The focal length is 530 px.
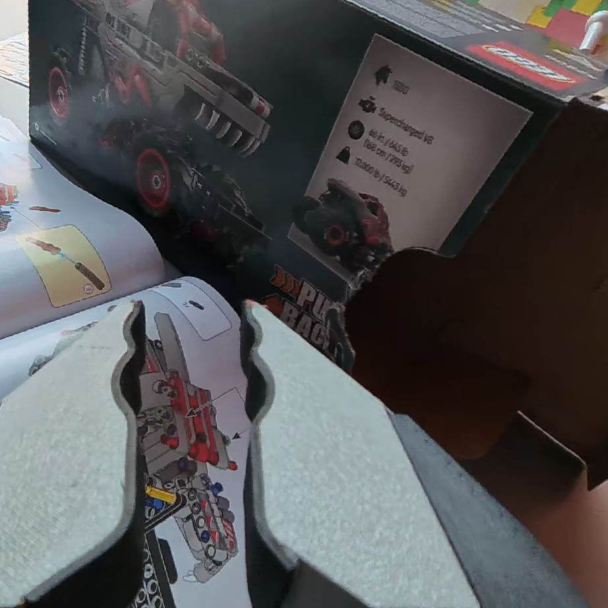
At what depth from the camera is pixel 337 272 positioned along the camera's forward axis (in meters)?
0.218

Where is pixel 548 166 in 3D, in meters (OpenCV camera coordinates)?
(0.087, -0.049, 0.231)

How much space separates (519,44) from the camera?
0.210 meters

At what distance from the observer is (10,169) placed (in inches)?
11.30

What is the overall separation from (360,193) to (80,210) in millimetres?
143

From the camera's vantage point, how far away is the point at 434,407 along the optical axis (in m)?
0.257

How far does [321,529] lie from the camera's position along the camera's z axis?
72mm

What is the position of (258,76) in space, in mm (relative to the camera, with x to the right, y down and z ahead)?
(-20, -84, 211)

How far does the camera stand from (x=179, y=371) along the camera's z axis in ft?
0.697

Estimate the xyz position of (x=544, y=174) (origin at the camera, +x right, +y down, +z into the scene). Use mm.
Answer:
(87, -47, 235)

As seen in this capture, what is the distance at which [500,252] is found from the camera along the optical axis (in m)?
0.262

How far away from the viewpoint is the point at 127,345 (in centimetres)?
10.8

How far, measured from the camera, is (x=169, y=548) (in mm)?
166
